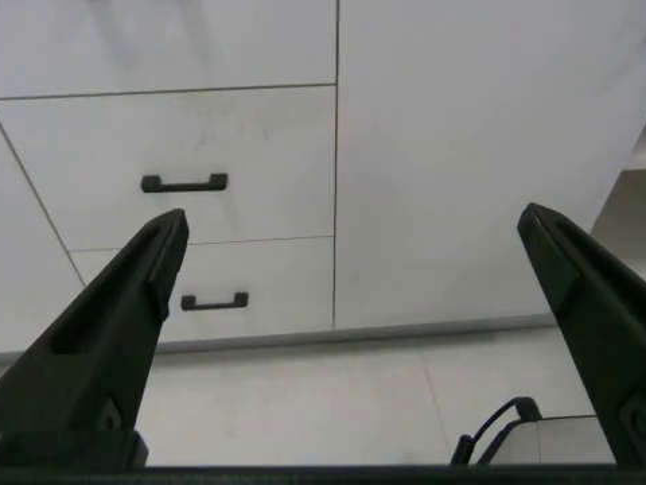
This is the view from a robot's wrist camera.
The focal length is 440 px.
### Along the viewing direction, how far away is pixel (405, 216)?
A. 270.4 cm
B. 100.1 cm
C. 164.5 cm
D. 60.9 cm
D.

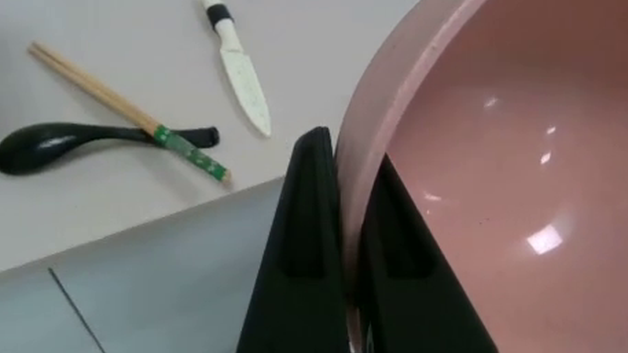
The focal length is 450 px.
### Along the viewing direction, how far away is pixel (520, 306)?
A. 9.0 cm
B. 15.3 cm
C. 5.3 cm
B.

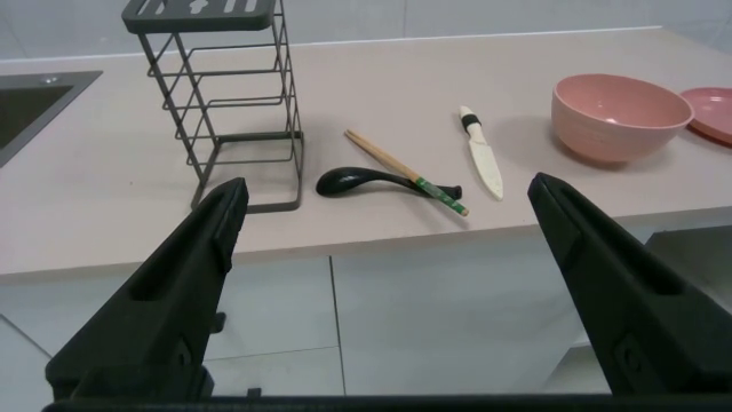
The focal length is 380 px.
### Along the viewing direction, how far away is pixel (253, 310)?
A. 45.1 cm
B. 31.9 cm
A.

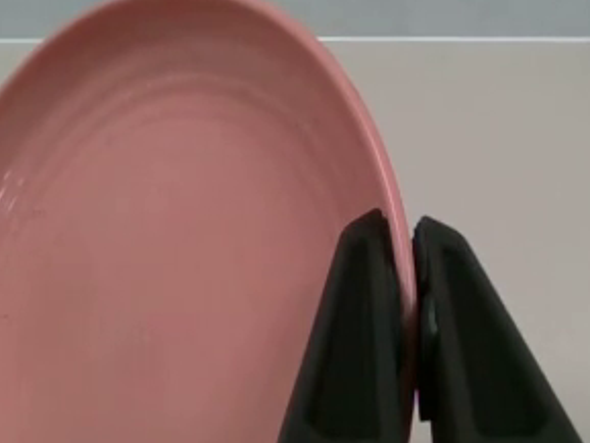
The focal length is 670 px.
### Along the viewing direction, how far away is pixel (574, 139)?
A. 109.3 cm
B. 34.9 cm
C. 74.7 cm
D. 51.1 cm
D.

